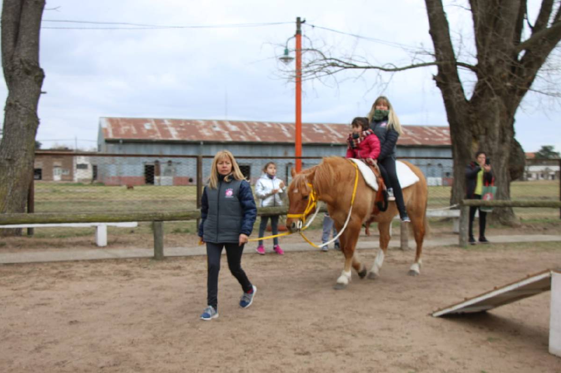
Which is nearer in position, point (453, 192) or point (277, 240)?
point (277, 240)

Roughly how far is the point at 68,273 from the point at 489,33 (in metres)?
10.6

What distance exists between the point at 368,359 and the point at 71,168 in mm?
33278

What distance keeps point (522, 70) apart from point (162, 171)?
1206 cm

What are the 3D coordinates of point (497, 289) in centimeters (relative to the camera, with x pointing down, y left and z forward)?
(88, -186, 421)

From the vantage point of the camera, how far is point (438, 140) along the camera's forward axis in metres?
38.2

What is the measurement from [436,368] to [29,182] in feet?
28.7

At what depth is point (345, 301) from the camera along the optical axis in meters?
5.57

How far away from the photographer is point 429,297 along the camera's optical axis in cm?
573

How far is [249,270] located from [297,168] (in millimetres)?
6699

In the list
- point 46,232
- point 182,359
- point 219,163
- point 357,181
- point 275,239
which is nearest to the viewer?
point 182,359

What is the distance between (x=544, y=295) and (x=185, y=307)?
4.17 meters

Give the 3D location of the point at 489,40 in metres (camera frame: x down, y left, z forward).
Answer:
(-3.49, -4.98, 11.74)

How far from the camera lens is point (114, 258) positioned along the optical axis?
26.2ft

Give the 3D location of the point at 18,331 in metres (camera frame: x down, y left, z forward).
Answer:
(1.33, 2.39, 4.48)

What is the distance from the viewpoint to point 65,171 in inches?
1521

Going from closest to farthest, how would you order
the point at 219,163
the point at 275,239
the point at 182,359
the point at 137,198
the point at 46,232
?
1. the point at 182,359
2. the point at 219,163
3. the point at 275,239
4. the point at 46,232
5. the point at 137,198

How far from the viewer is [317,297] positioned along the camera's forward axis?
5718mm

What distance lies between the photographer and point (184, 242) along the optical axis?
388 inches

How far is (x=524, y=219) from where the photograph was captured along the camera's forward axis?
1445 cm

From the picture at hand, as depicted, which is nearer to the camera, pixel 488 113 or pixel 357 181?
pixel 357 181

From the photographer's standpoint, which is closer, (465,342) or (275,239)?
(465,342)

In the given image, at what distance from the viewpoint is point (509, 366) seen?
3.73m
